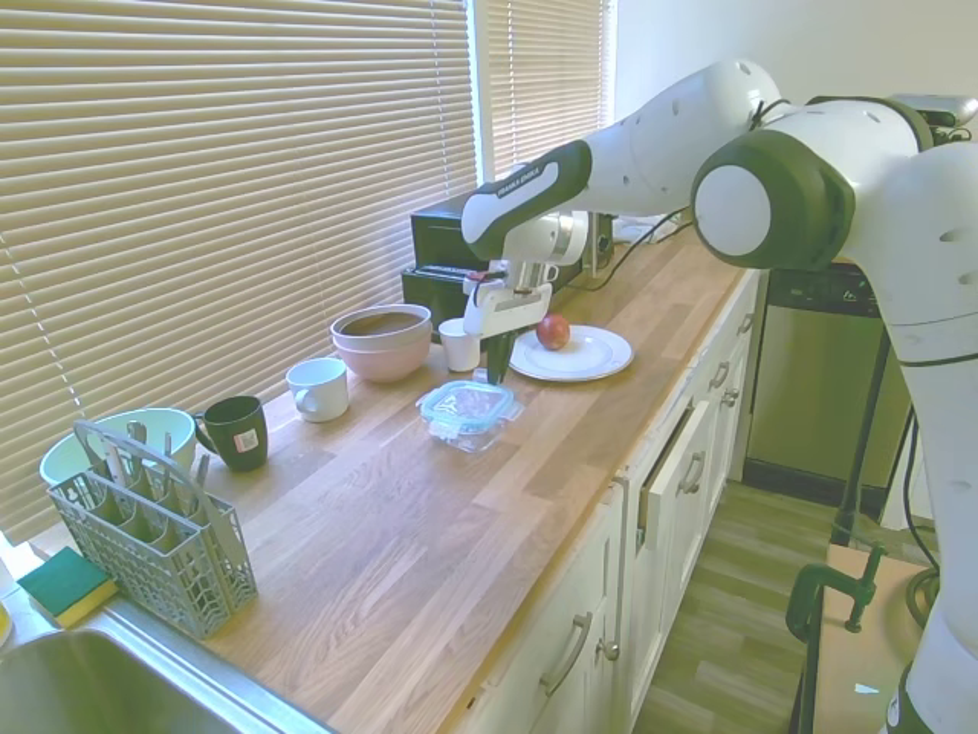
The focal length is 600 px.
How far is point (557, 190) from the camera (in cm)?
64.6
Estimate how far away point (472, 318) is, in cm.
88.6
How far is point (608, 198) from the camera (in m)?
0.63
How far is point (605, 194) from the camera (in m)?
0.63
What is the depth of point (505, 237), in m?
0.76
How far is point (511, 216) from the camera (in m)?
0.71
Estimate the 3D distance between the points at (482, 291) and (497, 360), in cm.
14.5
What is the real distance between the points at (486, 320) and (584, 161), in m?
0.32
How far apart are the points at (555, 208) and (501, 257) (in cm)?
13.7
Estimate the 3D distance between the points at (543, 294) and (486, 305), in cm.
16.1
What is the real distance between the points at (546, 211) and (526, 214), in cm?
2.5
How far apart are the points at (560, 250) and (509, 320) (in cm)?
17.4
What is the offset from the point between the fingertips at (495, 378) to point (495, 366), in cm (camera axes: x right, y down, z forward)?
0.0, -2.0, -2.1
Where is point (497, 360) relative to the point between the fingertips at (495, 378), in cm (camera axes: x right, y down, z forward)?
0.2, -3.0, -2.9
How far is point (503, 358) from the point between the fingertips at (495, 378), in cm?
4.3
